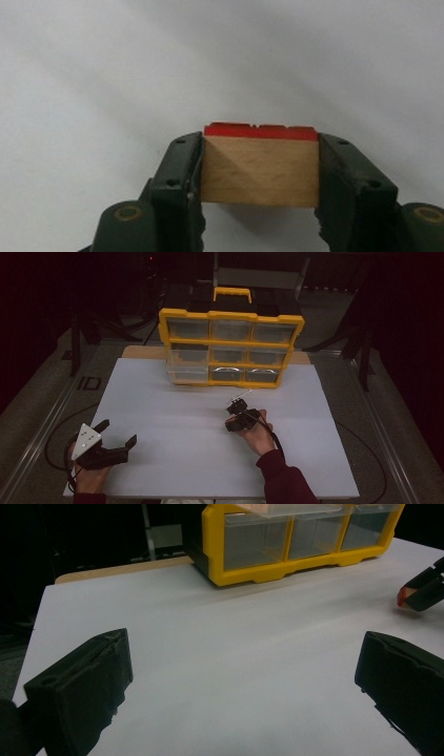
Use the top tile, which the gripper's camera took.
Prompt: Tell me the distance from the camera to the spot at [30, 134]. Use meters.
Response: 0.133 metres

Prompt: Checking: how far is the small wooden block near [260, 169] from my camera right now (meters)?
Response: 0.085 metres

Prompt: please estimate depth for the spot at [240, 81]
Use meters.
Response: 0.135 metres

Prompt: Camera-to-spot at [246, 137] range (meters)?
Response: 0.084 metres

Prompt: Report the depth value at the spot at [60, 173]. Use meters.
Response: 0.129 metres

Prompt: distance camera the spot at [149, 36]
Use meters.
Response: 0.141 metres

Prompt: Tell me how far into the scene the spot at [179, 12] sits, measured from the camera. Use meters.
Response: 0.142 metres

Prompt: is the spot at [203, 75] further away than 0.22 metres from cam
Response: no

